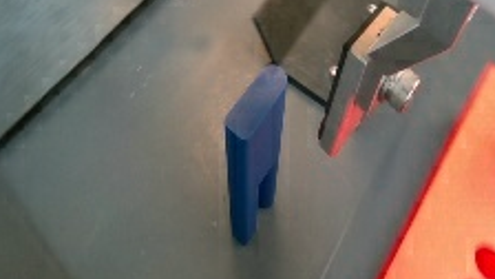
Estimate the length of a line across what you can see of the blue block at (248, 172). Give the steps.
True span ≈ 9.9 cm
Edge pixels: (241, 242), (259, 75)
Apparent span = √((259 - 241)² + (242 - 75)²) = 168 px
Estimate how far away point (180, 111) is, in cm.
29.9
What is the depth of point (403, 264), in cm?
18.2
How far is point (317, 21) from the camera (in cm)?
33.3
